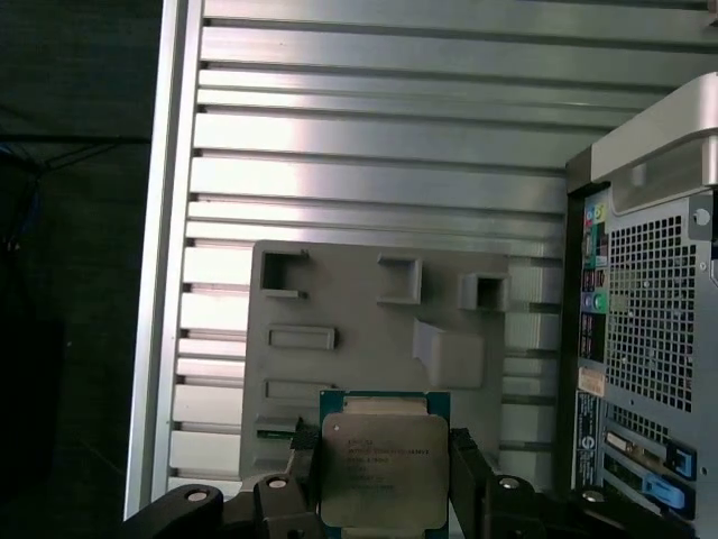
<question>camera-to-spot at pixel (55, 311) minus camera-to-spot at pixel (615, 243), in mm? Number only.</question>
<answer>920</answer>
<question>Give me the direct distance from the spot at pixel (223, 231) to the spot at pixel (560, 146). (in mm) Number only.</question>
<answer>305</answer>
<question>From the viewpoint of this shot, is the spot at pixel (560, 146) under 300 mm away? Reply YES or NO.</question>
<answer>NO</answer>
